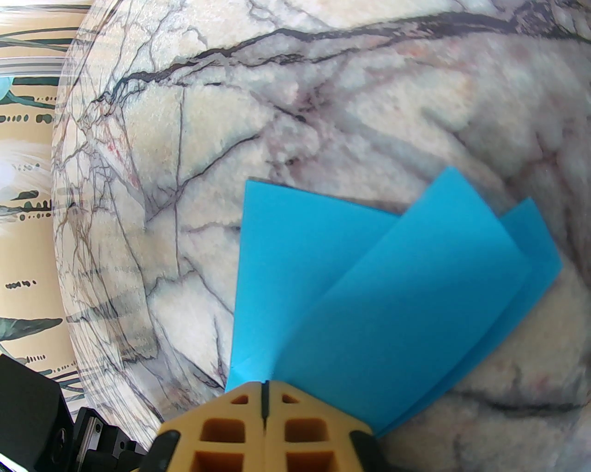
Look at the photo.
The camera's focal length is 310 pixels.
Prompt: how far is it the surface at (71, 64) to the surface at (189, 307)
Report lengths in cm.
Response: 44.3

Prompt: How far into the scene is the surface at (52, 81), counting from the camera in cm?
Response: 48.6

Prompt: Please determine whether the surface at (21, 350) is closer to the camera than the surface at (71, 64). Return a boolean.
Response: False

Prompt: how far the surface at (154, 327) from the surface at (52, 81)
Report lengths in cm.
Response: 66.5

